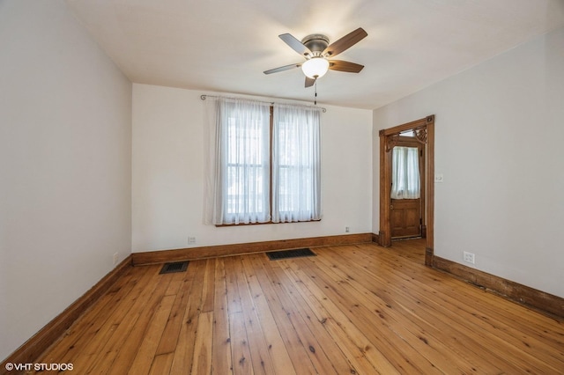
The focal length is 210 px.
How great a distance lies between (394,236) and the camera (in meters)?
4.77

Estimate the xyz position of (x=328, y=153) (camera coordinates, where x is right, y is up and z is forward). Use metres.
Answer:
(0.91, 0.67, 4.16)

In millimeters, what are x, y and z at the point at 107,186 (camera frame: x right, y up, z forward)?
(-2048, 15, 2469)

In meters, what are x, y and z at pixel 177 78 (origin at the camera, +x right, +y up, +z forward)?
(-1.50, 1.56, 3.03)

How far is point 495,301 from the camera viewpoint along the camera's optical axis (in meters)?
2.24

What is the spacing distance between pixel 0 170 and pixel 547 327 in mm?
4192

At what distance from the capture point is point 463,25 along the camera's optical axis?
1.96m

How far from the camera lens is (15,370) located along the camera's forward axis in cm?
131

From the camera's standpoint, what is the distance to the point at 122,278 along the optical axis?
2.74m

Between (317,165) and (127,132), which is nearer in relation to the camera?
(127,132)

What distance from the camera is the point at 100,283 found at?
2.31m

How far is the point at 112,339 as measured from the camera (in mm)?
1675

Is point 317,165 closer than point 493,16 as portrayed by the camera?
No

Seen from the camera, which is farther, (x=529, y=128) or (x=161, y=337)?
(x=529, y=128)

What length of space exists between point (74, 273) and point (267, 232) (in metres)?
2.49

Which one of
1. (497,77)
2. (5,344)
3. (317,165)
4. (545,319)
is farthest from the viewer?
(317,165)

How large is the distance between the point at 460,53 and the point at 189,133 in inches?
146

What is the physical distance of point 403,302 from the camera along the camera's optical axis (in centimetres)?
222

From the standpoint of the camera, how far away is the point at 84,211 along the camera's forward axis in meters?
2.03

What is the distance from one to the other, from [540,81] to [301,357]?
340 cm

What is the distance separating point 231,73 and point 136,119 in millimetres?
1638

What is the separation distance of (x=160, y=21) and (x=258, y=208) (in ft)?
8.68

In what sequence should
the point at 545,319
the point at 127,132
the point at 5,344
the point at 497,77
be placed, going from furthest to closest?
the point at 127,132, the point at 497,77, the point at 545,319, the point at 5,344
